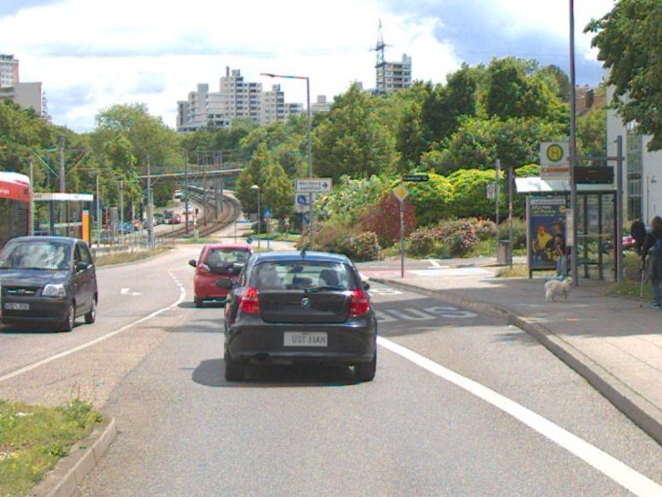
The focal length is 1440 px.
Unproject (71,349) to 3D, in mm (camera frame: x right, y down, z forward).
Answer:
(-3773, 1404, 21348)

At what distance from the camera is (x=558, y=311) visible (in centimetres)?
2633

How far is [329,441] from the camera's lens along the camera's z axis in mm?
11438

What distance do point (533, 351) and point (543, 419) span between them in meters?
7.48

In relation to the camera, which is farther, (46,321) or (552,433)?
(46,321)

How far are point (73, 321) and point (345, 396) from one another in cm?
1111

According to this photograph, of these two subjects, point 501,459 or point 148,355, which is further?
point 148,355

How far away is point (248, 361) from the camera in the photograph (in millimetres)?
15472

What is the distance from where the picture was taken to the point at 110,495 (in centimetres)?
896

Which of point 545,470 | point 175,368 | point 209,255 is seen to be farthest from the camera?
point 209,255

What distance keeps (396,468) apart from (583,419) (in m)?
2.98

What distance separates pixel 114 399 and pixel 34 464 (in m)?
5.47

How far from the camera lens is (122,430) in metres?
11.9

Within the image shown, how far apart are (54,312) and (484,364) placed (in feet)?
29.7

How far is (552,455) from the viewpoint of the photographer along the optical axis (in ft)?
34.6

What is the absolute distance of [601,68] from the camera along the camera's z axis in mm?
38846

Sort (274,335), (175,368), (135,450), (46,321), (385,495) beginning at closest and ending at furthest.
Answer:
(385,495), (135,450), (274,335), (175,368), (46,321)

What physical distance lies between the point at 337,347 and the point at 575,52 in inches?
869

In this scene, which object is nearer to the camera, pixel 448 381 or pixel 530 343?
pixel 448 381

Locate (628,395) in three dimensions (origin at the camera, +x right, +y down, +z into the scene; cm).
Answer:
(274, 129, 1319)

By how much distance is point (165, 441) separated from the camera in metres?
11.3

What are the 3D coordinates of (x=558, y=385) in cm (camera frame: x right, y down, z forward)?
(244, 140, 1536)

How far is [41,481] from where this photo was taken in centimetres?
854
